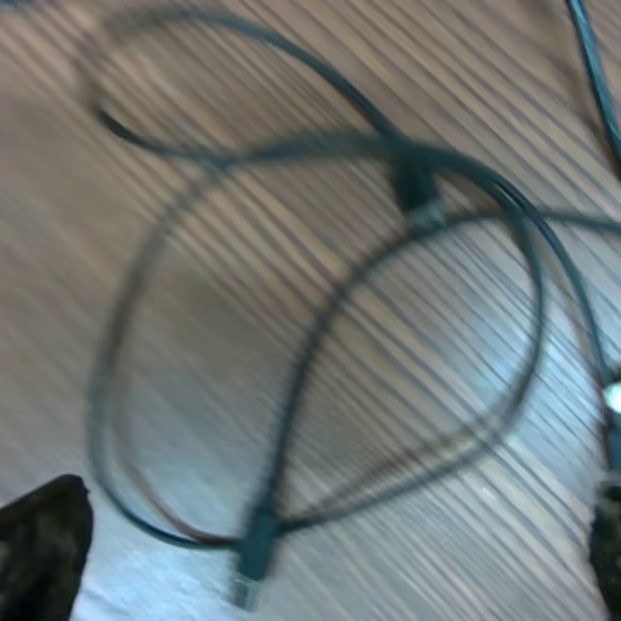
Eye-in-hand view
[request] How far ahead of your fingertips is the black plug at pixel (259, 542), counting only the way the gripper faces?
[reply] approx. 8.6 centimetres
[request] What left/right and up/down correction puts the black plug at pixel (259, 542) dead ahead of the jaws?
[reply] left by 3.3 centimetres; down by 10.5 centimetres
